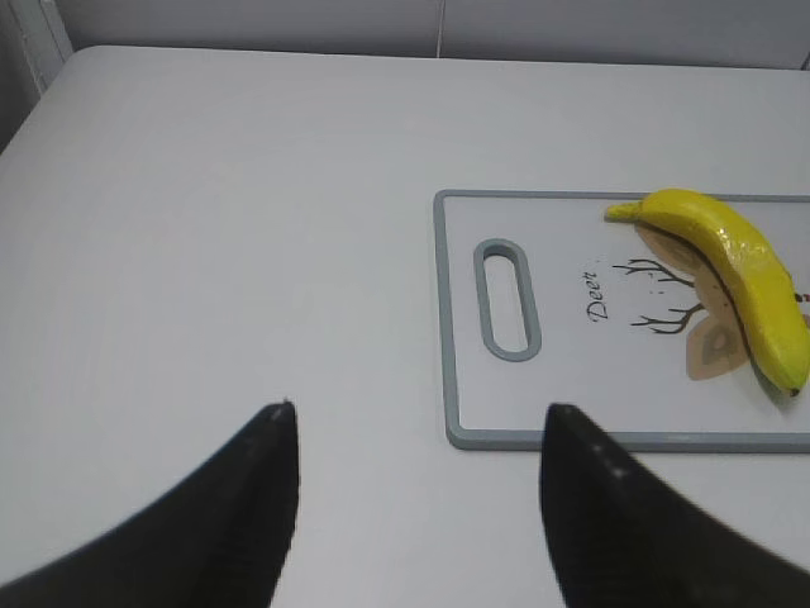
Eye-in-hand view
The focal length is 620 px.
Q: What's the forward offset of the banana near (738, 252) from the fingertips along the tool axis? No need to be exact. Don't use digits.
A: thirteen inches
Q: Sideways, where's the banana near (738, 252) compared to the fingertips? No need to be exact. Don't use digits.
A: right by nine inches
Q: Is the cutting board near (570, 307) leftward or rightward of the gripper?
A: right
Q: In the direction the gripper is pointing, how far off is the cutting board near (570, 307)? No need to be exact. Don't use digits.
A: twelve inches
